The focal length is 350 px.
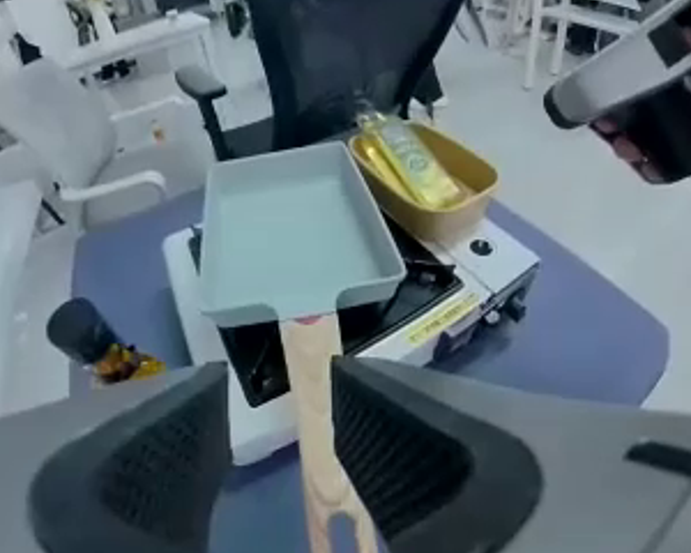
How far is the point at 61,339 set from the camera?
16.2 cm

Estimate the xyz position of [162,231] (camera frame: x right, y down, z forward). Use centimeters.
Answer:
(-28.0, -6.0, 48.5)

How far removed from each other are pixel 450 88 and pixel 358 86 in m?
1.871

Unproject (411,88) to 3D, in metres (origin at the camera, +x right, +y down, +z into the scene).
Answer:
(0.186, -0.469, 0.812)

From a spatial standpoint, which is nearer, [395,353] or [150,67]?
[395,353]

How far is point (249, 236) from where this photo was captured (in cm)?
34.2

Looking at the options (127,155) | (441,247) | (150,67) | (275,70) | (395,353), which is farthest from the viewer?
(150,67)

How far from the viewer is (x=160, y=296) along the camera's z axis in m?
0.417

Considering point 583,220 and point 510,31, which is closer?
point 583,220

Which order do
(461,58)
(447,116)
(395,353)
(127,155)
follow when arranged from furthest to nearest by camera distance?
(461,58) > (447,116) > (127,155) > (395,353)

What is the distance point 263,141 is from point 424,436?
0.992m

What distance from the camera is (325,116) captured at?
0.707 meters

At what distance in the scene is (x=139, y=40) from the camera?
1270mm

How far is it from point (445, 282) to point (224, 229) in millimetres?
225

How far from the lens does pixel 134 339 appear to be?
37.9cm

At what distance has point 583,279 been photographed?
0.416 m

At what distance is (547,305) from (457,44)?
321.7cm

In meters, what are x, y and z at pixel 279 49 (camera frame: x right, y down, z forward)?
(-0.093, -0.352, 0.457)

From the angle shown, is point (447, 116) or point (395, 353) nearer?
point (395, 353)

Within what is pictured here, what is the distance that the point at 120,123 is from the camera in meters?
1.051

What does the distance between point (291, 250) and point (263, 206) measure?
7.4 cm

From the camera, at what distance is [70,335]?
0.165 metres

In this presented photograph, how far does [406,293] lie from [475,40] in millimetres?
3461
